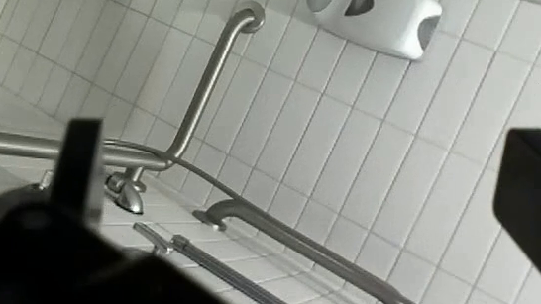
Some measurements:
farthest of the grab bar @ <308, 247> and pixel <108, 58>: pixel <108, 58>
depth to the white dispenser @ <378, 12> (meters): 1.46
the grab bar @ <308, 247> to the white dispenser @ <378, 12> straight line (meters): 0.48
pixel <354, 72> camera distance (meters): 1.54
